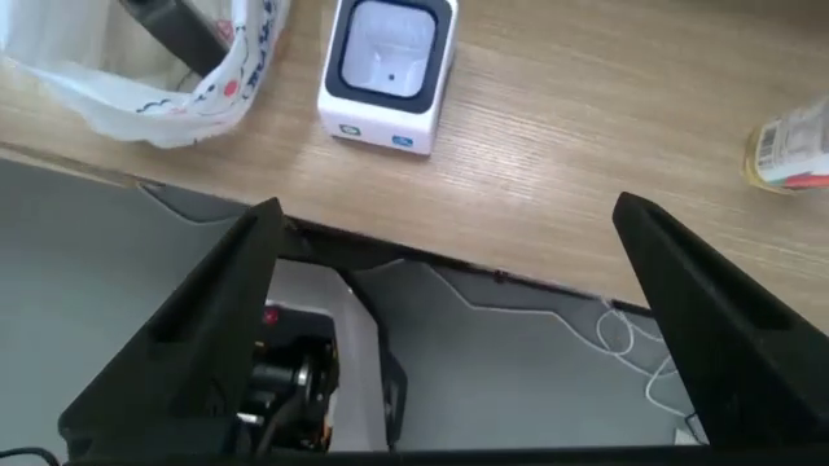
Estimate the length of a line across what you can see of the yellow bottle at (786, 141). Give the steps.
Physical span ≈ 6.5 cm
Edge pixels: (786, 114), (786, 192)
Span in the image = 192 - 114 = 78 px
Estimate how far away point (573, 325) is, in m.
1.103
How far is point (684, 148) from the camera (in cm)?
37.3
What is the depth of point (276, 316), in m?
0.883
